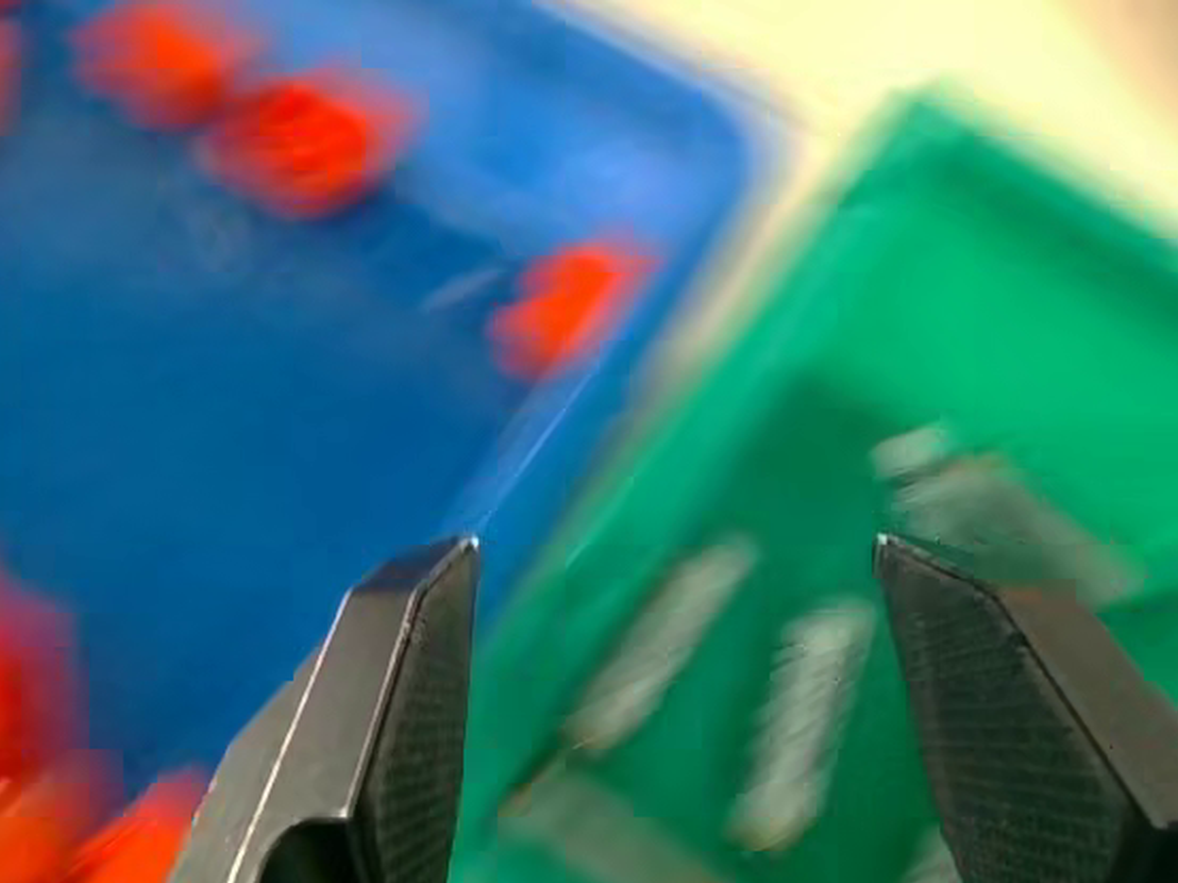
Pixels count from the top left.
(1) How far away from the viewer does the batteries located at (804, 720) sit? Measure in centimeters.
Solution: 17.8
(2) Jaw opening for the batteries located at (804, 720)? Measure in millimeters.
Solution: 18
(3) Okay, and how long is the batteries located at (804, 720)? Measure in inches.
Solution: 2.2
